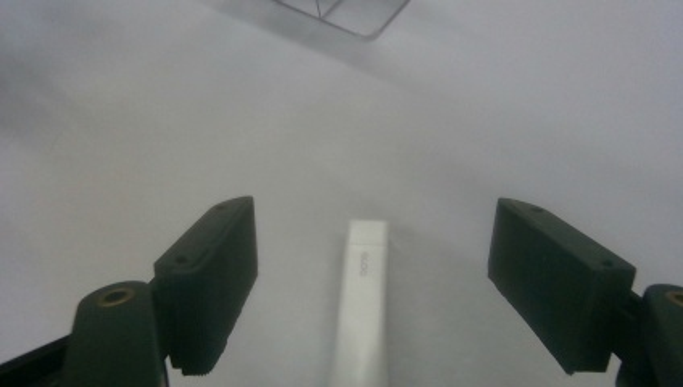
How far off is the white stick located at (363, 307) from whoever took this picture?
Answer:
Approximately 14.1 centimetres.
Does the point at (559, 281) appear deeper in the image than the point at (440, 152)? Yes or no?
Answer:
No.
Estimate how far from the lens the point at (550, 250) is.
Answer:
It's about 7.3 centimetres away.
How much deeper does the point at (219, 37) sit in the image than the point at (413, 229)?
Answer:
Approximately 7.7 centimetres.
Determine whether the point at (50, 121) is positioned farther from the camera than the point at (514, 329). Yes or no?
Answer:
Yes.
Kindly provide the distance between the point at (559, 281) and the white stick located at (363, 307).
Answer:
Somewhere around 8.4 centimetres.
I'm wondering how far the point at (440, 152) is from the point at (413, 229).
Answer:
4.8 centimetres or so.
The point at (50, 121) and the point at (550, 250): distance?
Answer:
Close to 29.8 centimetres.
